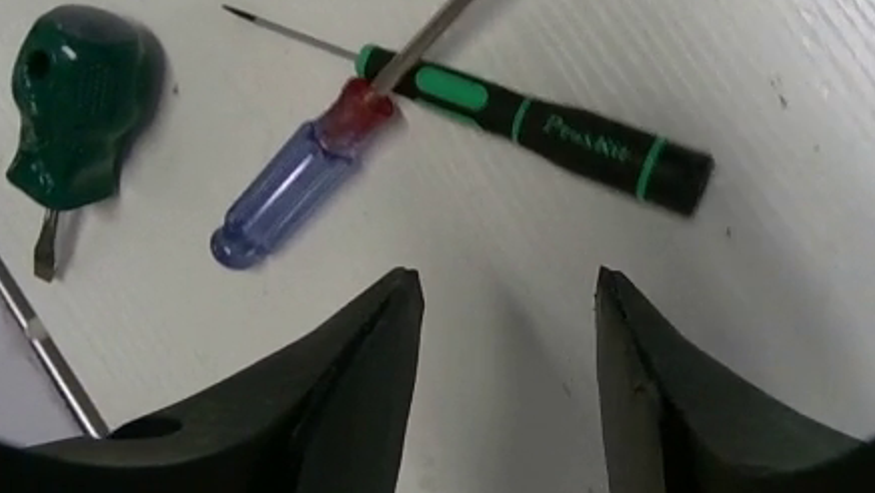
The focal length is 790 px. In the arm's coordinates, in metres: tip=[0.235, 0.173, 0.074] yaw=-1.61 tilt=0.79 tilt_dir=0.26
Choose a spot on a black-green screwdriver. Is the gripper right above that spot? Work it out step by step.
Black-green screwdriver: at (633, 161)
Spot straight below the gripper: (582, 234)
Offset right in the image ≈ 0.016 m
Offset up in the image ≈ 0.022 m
Image right, in the arm's axes = (cos(yaw), sin(yaw)) = (cos(-1.61), sin(-1.61)) = (-0.039, -0.999)
Image up, in the arm's axes = (-sin(yaw), cos(yaw)) = (0.999, -0.039)
Move = offset right × image right + offset up × image up = 0.016 × (-0.039, -0.999) + 0.022 × (0.999, -0.039) = (0.021, -0.017) m
Goal = tip + move = (0.235, 0.173) + (0.021, -0.017) = (0.256, 0.156) m
Distance to move = √(0.021² + (-0.017)²) = 0.027 m
Lined up (within 0.02 m)? 0.027 ≥ 0.02, so no
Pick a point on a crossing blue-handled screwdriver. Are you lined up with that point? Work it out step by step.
Crossing blue-handled screwdriver: at (309, 169)
Spot straight below the gripper: (582, 234)
Offset right in the image ≈ -0.074 m
Offset up in the image ≈ 0.016 m
Image right, in the arm's axes = (cos(yaw), sin(yaw)) = (cos(-1.61), sin(-1.61)) = (-0.039, -0.999)
Image up, in the arm's axes = (-sin(yaw), cos(yaw)) = (0.999, -0.039)
Move = offset right × image right + offset up × image up = -0.074 × (-0.039, -0.999) + 0.016 × (0.999, -0.039) = (0.019, 0.073) m
Goal = tip + move = (0.235, 0.173) + (0.019, 0.073) = (0.254, 0.246) m
Distance to move = √(0.019² + 0.073²) = 0.075 m
Lined up (within 0.02 m)? 0.075 ≥ 0.02, so no
